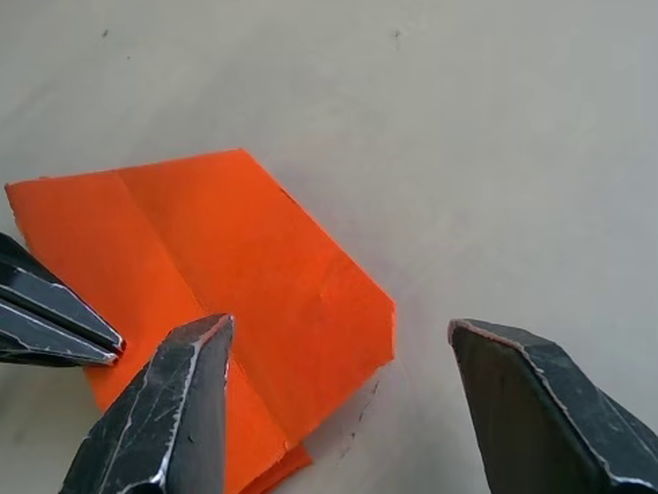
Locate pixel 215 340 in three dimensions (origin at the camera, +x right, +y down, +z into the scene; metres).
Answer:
(-0.018, 0.015, 0.083)

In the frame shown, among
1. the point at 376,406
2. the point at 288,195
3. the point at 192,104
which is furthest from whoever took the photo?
the point at 192,104

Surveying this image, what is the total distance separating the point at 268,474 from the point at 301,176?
0.290ft

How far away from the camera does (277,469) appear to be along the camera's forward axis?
0.388 feet

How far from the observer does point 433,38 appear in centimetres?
17.4

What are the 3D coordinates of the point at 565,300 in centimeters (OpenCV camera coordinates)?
(5.4, 1.2, 12.1)

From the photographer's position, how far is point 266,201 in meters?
0.157

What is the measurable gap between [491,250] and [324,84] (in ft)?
0.283

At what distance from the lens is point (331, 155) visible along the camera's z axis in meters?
0.166

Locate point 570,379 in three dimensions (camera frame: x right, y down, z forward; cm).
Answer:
(3.2, 1.8, 7.1)

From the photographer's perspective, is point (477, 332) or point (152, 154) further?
point (152, 154)

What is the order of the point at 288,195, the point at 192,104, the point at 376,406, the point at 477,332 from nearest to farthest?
the point at 477,332 → the point at 376,406 → the point at 288,195 → the point at 192,104

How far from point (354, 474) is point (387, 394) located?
19 millimetres

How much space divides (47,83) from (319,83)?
14.7 cm

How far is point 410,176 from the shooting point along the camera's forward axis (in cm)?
15.2

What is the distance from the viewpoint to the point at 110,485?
5.6cm

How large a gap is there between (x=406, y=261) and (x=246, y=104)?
9.1cm

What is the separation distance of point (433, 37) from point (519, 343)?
12.7 cm

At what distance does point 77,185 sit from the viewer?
0.170 meters

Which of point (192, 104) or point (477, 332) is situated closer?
point (477, 332)

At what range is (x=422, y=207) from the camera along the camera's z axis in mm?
146

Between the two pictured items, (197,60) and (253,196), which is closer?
(253,196)

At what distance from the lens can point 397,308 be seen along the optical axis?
0.435 feet
